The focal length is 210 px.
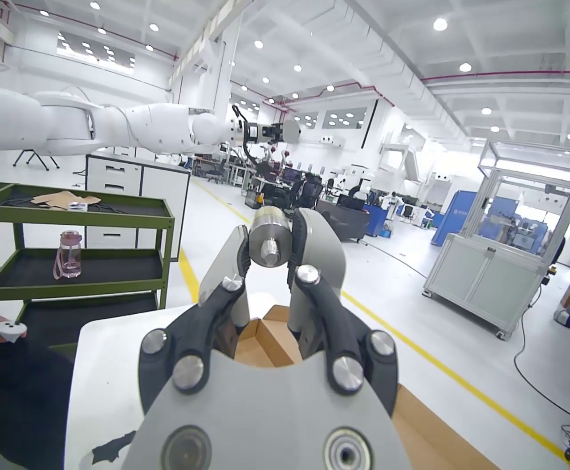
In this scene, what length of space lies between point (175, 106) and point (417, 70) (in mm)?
5604

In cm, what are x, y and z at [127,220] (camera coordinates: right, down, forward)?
(-60.2, -2.1, 83.7)

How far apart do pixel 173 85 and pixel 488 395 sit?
811.8 cm

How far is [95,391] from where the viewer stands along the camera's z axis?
40.3cm

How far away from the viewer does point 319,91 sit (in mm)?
6195

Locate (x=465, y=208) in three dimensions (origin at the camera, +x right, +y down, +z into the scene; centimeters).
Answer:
(402.7, -39.1, 435.3)

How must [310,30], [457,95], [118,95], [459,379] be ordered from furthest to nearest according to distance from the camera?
1. [118,95]
2. [457,95]
3. [310,30]
4. [459,379]

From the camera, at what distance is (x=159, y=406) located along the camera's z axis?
50 mm

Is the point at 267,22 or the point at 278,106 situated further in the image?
the point at 278,106

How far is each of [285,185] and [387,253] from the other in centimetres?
237.6

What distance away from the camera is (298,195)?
178.60 inches

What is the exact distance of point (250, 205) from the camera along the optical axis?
4.623 meters

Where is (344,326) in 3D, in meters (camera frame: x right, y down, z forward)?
(0.022, 0.033, 0.070)

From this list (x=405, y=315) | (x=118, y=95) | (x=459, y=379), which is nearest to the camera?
(x=459, y=379)

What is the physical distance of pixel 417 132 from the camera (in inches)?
226.52

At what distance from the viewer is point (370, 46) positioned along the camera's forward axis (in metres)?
3.353

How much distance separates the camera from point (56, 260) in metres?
0.881

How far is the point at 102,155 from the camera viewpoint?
147.0cm

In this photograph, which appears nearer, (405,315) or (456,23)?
(405,315)

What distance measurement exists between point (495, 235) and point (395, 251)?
1840mm

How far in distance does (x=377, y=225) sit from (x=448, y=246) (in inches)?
87.15

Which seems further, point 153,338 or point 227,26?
point 227,26

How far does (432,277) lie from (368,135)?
465.7cm
